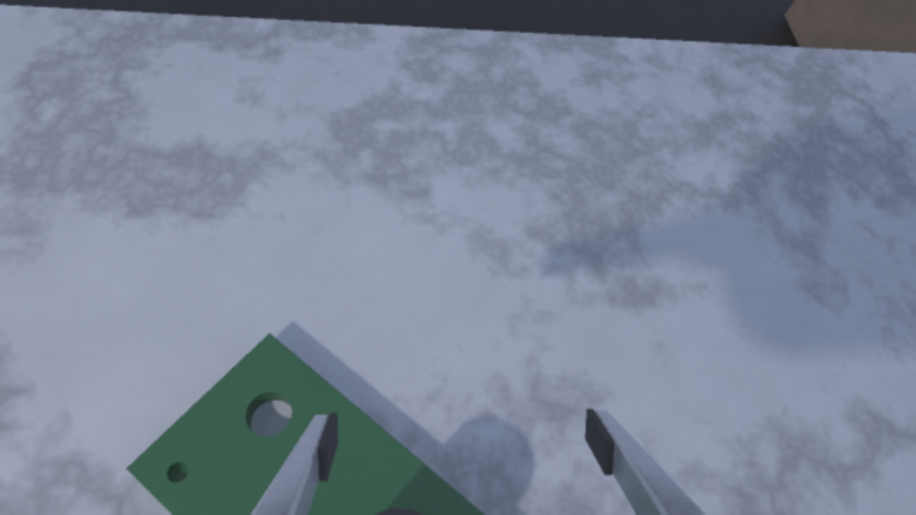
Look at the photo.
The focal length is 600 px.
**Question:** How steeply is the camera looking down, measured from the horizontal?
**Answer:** Around 60 degrees

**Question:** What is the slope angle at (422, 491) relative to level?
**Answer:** Around 0 degrees

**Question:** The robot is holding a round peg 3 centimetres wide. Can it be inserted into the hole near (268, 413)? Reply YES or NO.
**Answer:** NO

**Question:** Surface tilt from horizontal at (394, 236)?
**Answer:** Around 0 degrees

